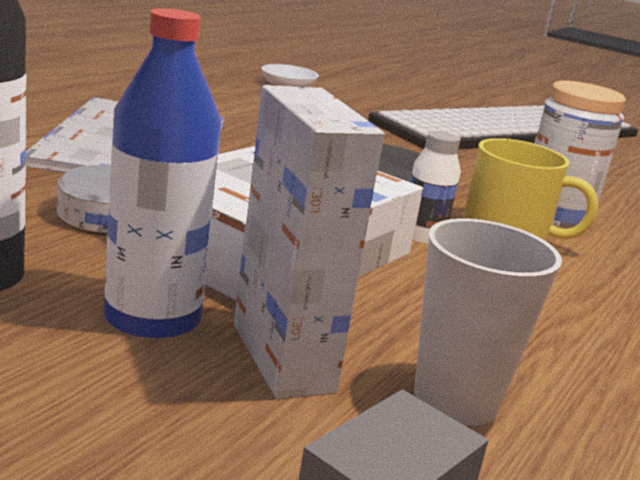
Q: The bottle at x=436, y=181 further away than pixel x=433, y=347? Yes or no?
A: Yes.
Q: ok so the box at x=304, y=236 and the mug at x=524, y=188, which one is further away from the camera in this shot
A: Of the box at x=304, y=236 and the mug at x=524, y=188, the one farther from the camera is the mug.
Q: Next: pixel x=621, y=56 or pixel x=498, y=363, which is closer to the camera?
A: Out of pixel x=621, y=56 and pixel x=498, y=363, closest to the camera is pixel x=498, y=363.
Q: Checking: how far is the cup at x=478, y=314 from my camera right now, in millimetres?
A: The camera is separated from the cup at x=478, y=314 by 483 mm.
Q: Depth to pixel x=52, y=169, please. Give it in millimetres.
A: The distance from the camera to pixel x=52, y=169 is 818 mm.
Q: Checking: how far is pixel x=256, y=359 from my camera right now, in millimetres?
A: In camera coordinates, pixel x=256, y=359 has a depth of 551 mm.
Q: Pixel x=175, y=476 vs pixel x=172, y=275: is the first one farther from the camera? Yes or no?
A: No.
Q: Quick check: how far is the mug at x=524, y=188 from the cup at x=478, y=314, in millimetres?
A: The mug at x=524, y=188 and the cup at x=478, y=314 are 308 mm apart.
